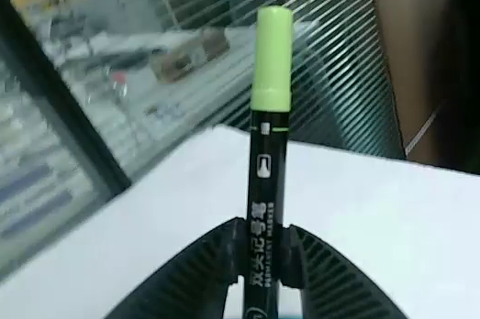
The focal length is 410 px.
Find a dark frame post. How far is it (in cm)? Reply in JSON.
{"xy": [55, 89], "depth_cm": 58.4}
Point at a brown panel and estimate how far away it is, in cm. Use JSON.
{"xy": [407, 43], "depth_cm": 125.8}
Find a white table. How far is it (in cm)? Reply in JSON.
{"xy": [440, 245], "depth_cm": 38.6}
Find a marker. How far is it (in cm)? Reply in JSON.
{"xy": [263, 190], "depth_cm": 13.2}
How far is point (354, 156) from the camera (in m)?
0.534
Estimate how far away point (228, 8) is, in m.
0.788
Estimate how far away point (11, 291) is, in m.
0.522
